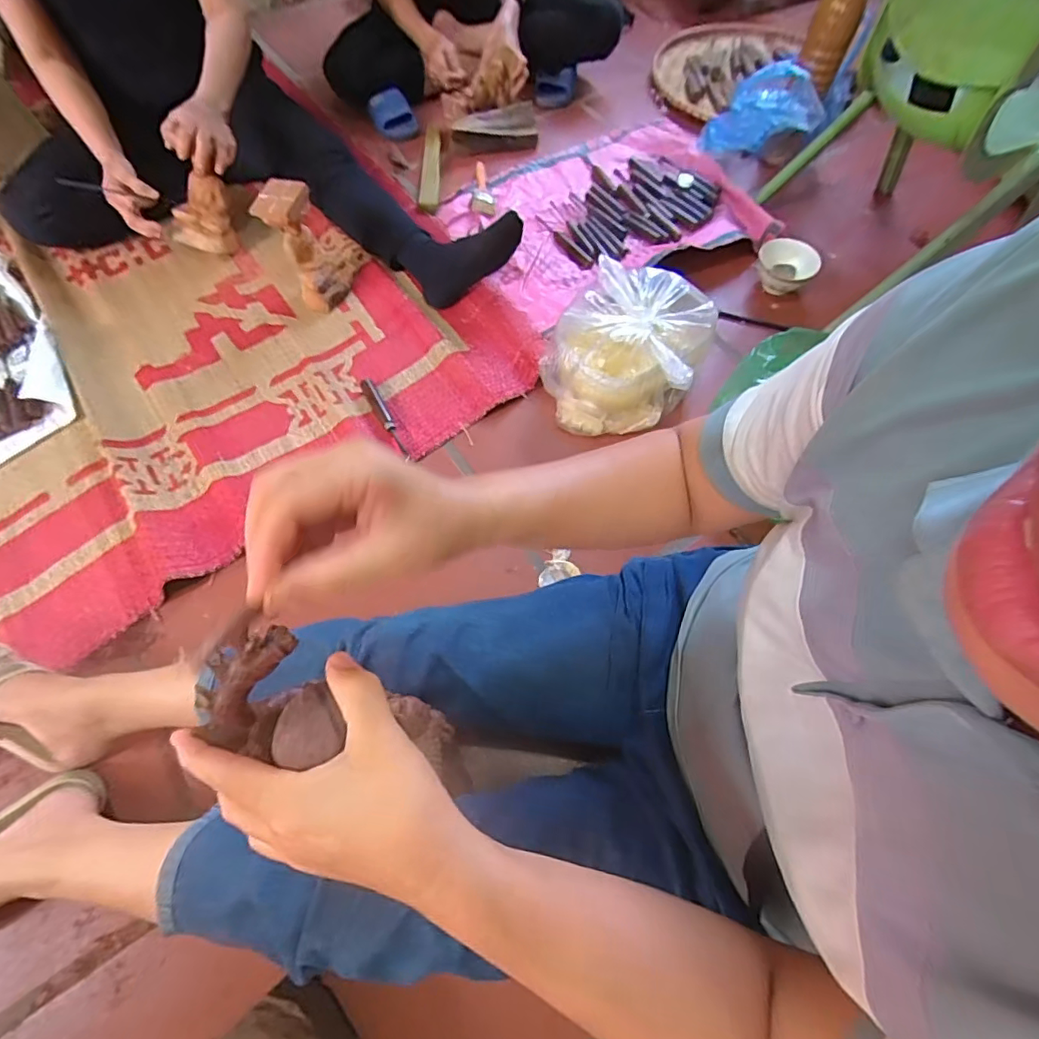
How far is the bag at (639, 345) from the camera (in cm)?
80.4
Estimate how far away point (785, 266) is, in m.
0.890
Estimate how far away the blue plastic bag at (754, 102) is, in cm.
99.5
